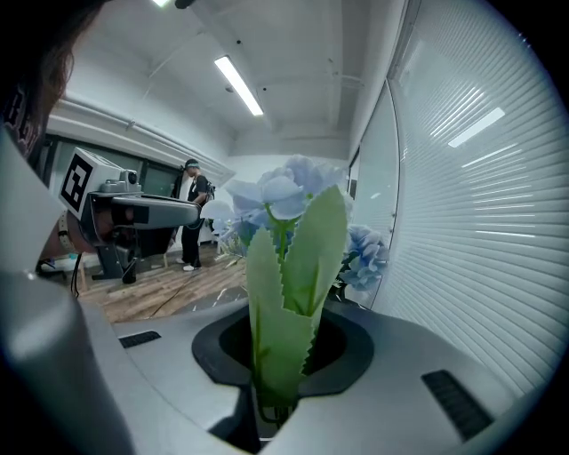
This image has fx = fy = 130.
Q: Depth of the spot at (168, 180) from the viewer?
A: Maybe 2.24 metres.
Q: Let me check the distance from the spot at (276, 140) to the spot at (332, 142).
A: That's roughly 1.31 metres.
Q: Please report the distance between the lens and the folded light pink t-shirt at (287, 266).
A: I don't see a folded light pink t-shirt.
